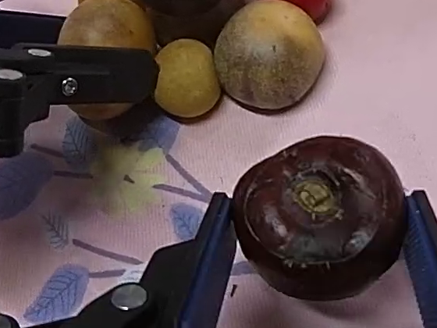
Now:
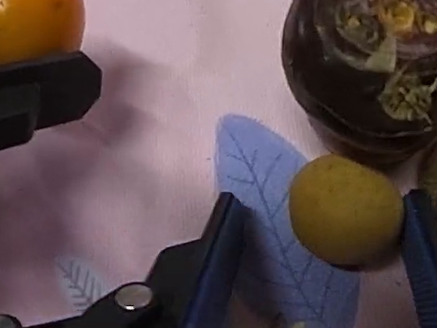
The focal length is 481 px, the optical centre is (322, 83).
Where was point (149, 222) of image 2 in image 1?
hidden
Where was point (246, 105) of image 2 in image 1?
hidden
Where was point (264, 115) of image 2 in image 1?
hidden
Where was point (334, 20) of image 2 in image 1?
out of view
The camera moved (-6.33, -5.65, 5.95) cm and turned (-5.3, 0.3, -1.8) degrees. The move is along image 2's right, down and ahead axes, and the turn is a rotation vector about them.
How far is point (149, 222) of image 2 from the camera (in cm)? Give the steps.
Same point in image 1: hidden, so can't triangulate
Depth by eye ≈ 12.6 cm
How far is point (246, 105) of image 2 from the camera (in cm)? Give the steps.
Same point in image 1: hidden, so can't triangulate
Depth by eye ≈ 14.6 cm
